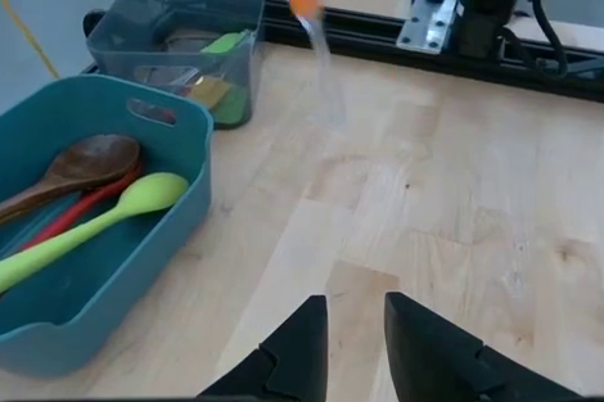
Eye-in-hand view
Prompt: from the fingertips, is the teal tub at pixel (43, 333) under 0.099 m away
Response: Nope.

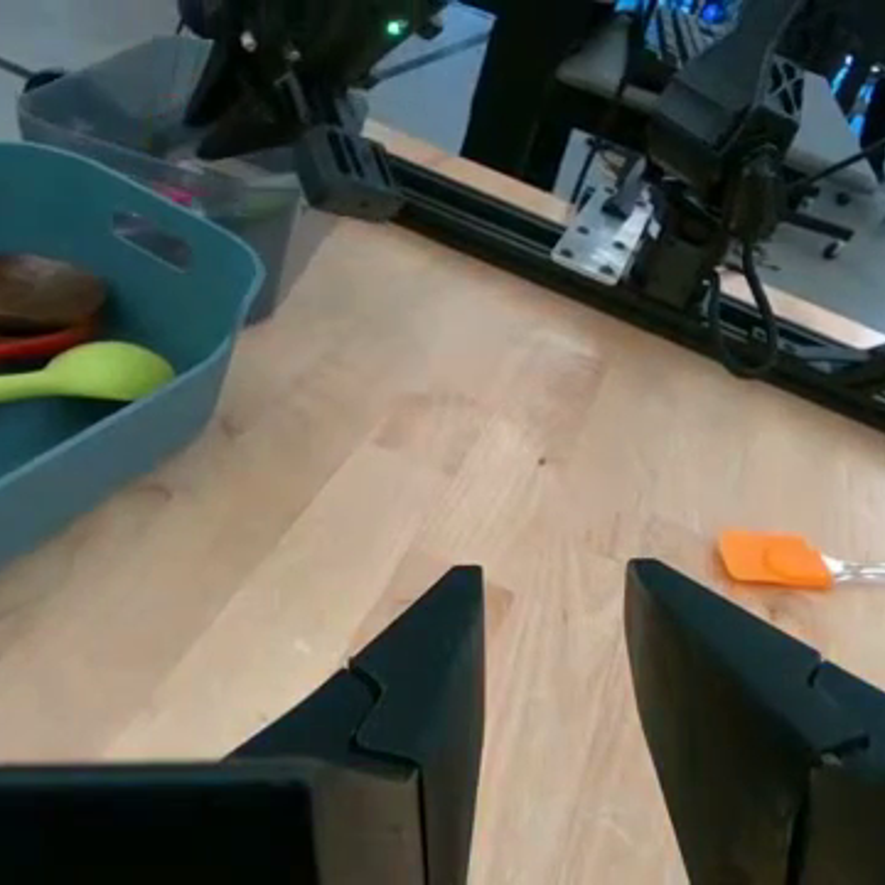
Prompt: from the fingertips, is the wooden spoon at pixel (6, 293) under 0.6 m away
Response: Yep.

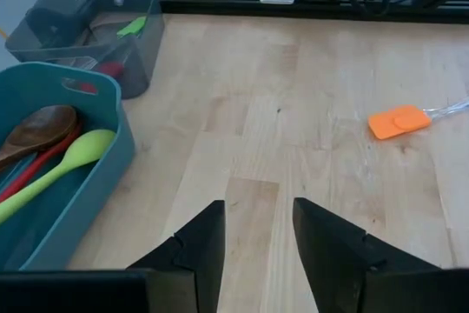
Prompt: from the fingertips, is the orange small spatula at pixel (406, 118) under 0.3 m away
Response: Yep.

